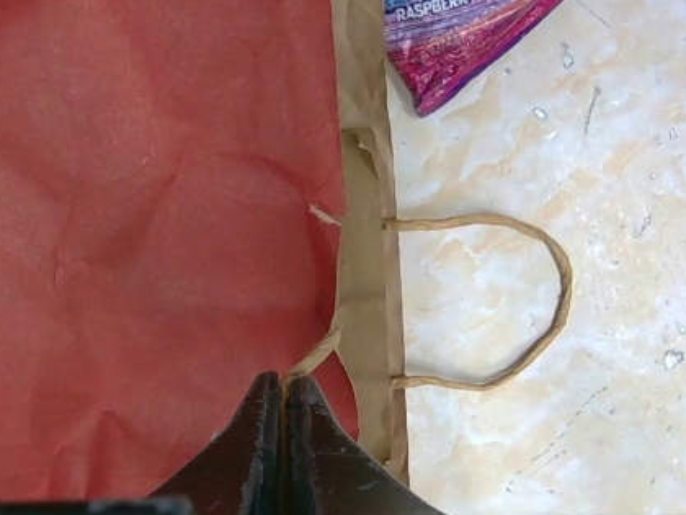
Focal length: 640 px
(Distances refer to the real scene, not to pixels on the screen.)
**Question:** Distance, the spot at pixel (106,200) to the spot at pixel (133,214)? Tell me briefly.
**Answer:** Looks like 1.3 cm.

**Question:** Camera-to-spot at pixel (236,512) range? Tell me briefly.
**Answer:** About 7.2 cm from the camera.

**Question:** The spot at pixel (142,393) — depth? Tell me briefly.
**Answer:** Somewhere near 27.7 cm.

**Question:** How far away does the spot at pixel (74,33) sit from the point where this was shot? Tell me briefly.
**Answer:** Estimated at 24.1 cm.

